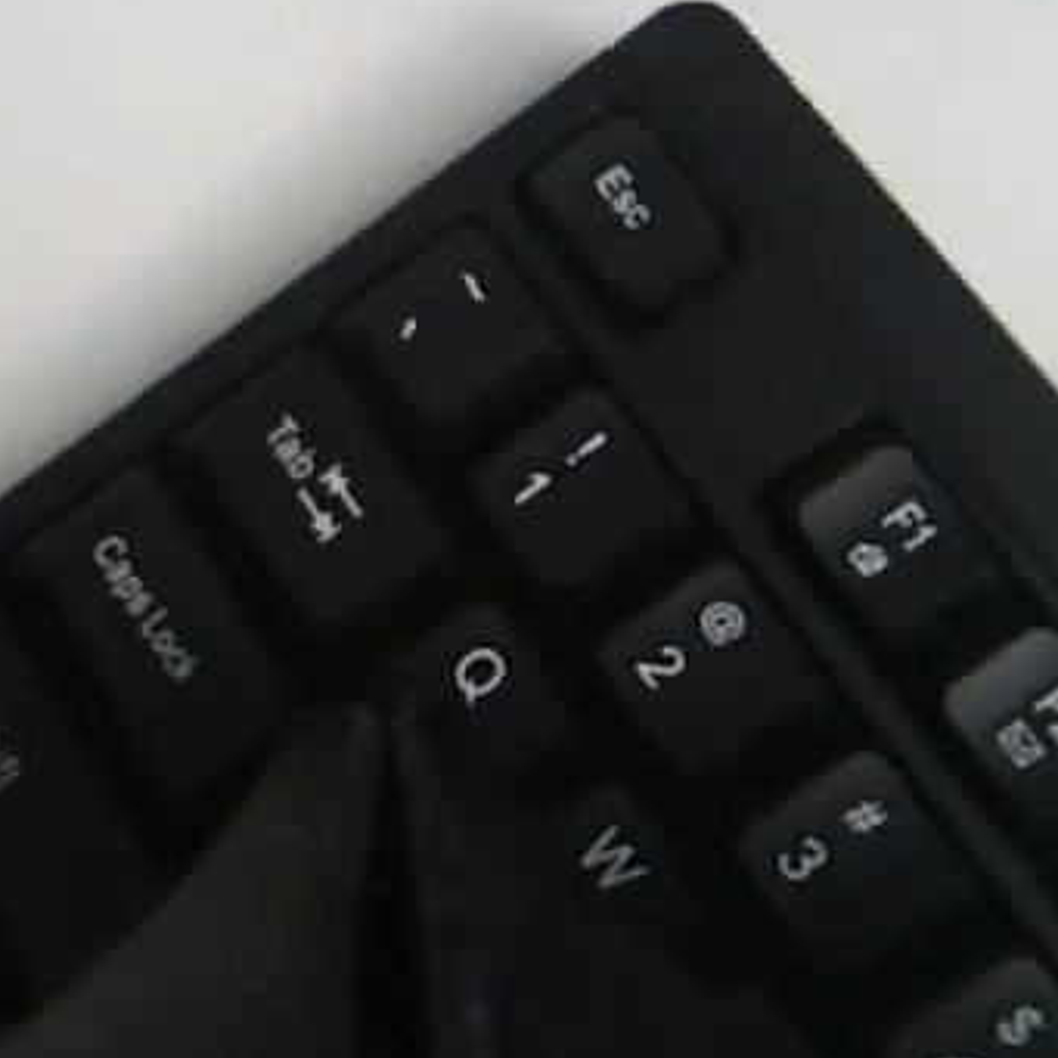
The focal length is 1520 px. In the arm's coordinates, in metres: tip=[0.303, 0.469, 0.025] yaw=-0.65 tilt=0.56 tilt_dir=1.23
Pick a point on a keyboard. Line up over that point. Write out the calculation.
Keyboard: at (833, 811)
Where the gripper would land: (434, 862)
Offset right in the picture ≈ 0.035 m
Offset up in the picture ≈ 0.007 m
Picture right, in the arm's axes = (cos(yaw), sin(yaw)) = (cos(-0.65), sin(-0.65)) = (0.796, -0.605)
Picture up, in the arm's axes = (-sin(yaw), cos(yaw)) = (0.605, 0.796)
Move = offset right × picture right + offset up × picture up = 0.035 × (0.796, -0.605) + 0.007 × (0.605, 0.796) = (0.032, -0.016) m
Goal = tip + move = (0.303, 0.469) + (0.032, -0.016) = (0.335, 0.453) m
Distance to move = √(0.032² + (-0.016)²) = 0.036 m
Lined up already (within 0.02 m)? 0.036 ≥ 0.02, so no
